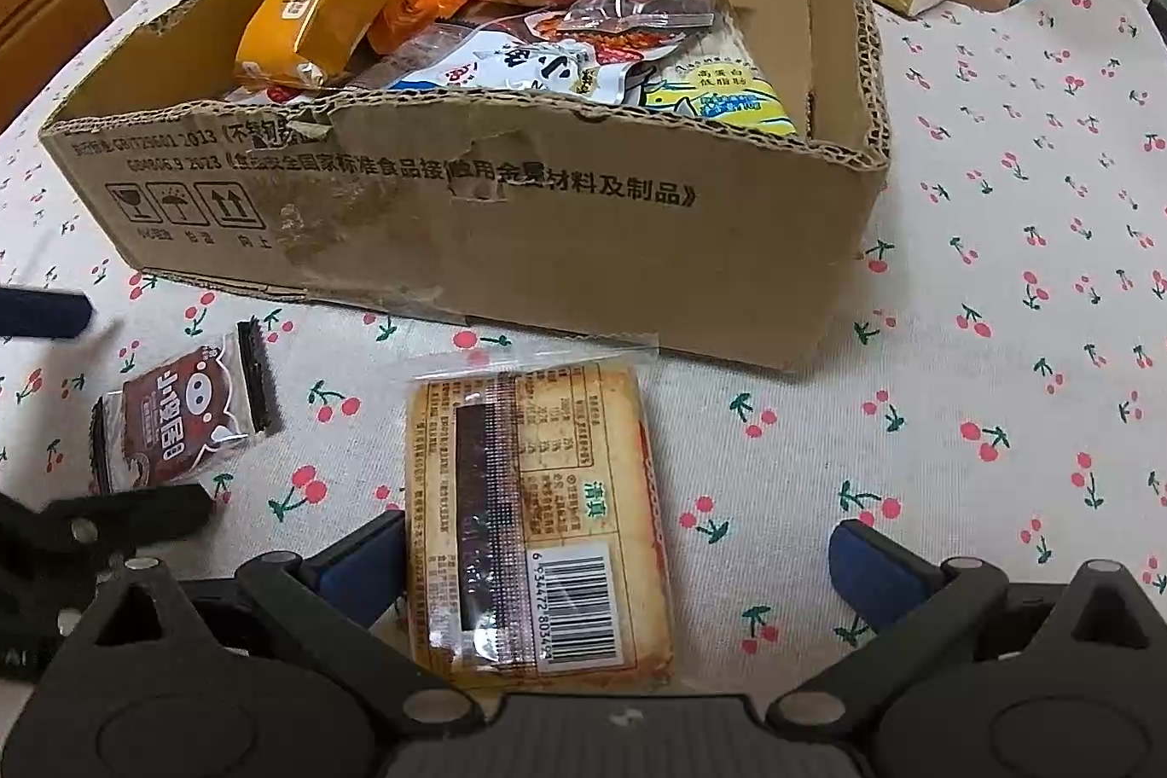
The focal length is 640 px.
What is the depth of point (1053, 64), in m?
0.289
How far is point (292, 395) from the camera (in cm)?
17.1
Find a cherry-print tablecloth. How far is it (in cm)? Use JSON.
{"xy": [1032, 269], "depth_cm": 20.4}
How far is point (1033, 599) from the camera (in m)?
0.074
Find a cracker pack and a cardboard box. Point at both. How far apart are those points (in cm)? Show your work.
Cracker pack: at (533, 516), depth ~ 13.4 cm
Cardboard box: at (563, 217), depth ~ 13.5 cm
Offset across the image ~ 6.5 cm
Depth offset = 13.5 - 13.4 = 0.1 cm
Distance = sqrt(offset across the image**2 + depth offset**2) = sqrt(6.5**2 + 0.1**2) = 6.5 cm
